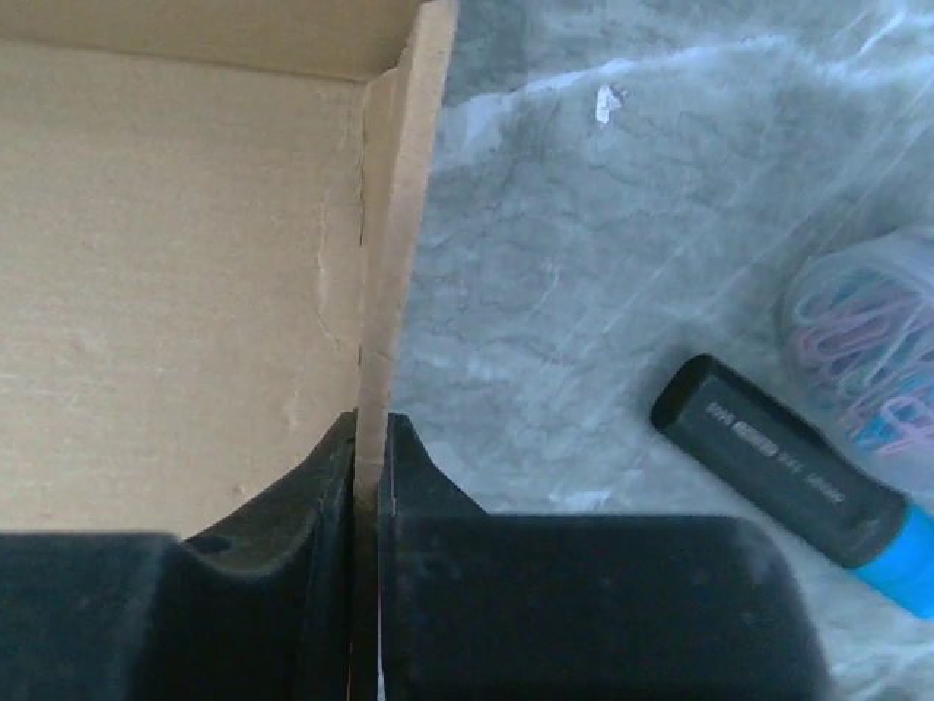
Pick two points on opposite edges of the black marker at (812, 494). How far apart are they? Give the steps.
Physical span ~ 2.3 cm
Opposite edges: (789, 527), (841, 457)
Span in the image = sqrt((841 - 789)**2 + (527 - 457)**2) = 87 px
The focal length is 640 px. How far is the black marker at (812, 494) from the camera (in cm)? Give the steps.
Distance from the camera = focal length * physical span / span in the image = 640 * 2.3 / 87 = 16.9 cm
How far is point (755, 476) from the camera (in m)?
0.17
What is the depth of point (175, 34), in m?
0.13
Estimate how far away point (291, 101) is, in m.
0.14
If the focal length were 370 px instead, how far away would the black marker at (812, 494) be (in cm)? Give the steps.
Distance from the camera = focal length * physical span / span in the image = 370 * 2.3 / 87 = 9.8 cm
